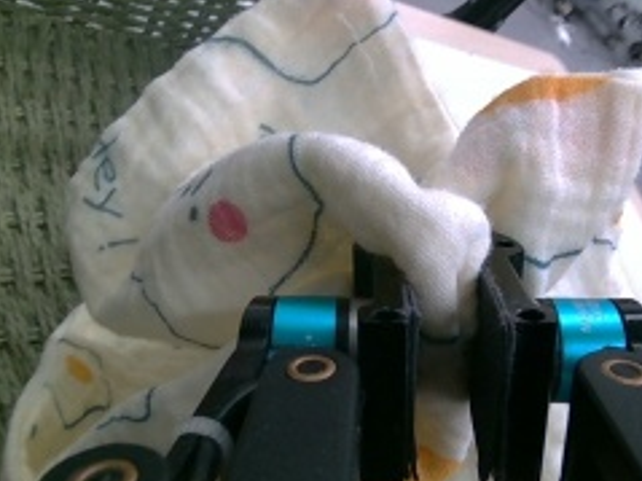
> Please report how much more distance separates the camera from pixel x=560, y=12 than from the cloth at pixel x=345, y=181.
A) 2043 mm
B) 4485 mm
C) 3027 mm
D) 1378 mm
C
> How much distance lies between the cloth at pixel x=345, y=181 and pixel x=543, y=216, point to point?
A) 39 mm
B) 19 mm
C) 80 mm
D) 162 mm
A
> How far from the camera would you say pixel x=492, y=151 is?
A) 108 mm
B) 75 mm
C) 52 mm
A
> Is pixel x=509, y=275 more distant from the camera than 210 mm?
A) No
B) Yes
A
